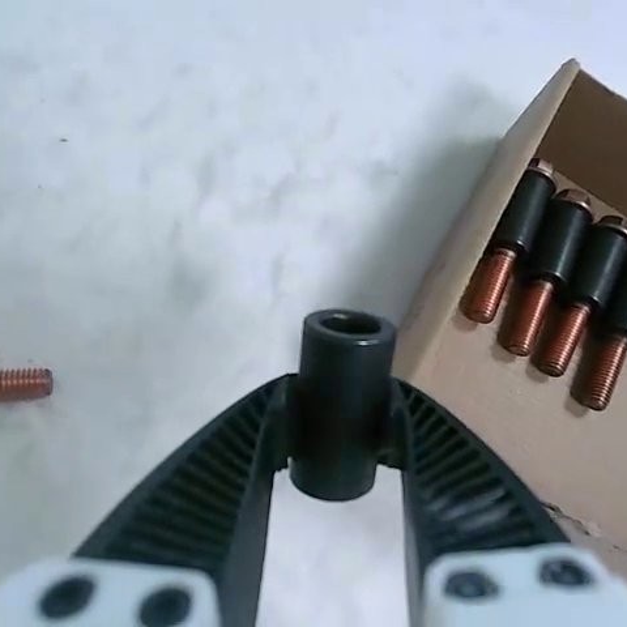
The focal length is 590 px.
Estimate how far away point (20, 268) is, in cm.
19.7
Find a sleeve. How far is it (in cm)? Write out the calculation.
Position in the image: (346, 359)
Edges: (335, 501), (344, 309)
Size in the image = sqrt((344 - 335)^2 + (501 - 309)^2) = 192 px
Physical size: about 4.2 cm
Distance from the camera = focal length * physical size / size in the image = 590 * 4.2 / 192 = 12.9 cm
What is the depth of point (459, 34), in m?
0.28
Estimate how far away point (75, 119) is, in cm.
21.9
